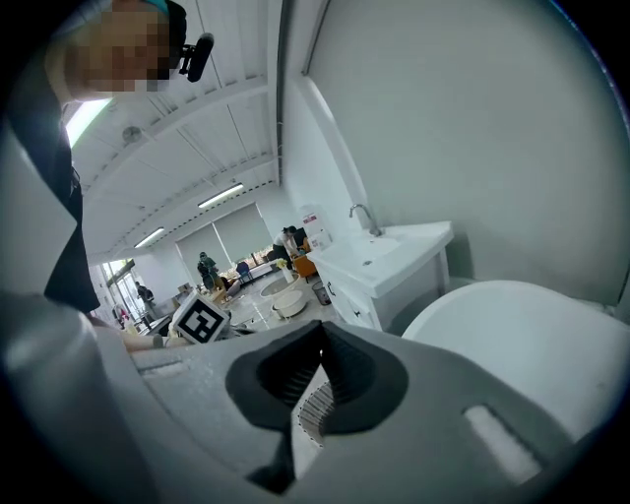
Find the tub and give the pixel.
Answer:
(522, 324)

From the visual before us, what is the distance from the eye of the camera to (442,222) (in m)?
0.588

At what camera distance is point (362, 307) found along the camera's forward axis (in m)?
0.586

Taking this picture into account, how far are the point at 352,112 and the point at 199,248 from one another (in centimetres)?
573.5

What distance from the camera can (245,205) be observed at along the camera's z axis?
185.70 inches

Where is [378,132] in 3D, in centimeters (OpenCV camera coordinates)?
(40.9, -79.3, 81.8)

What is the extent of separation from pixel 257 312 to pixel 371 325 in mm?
2502

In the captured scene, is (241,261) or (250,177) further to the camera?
(241,261)

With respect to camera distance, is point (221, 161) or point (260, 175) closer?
point (221, 161)

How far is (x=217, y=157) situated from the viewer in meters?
2.265

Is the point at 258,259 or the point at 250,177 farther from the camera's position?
the point at 258,259

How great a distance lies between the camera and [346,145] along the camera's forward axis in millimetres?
1183

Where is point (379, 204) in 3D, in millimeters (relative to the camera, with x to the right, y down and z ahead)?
(513, -376, 1167)

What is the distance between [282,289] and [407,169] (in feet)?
5.829

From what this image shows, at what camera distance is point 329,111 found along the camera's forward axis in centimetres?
111.8

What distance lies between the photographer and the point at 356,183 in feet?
4.119

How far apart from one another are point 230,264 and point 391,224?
17.262ft

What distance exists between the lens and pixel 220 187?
3.199 metres
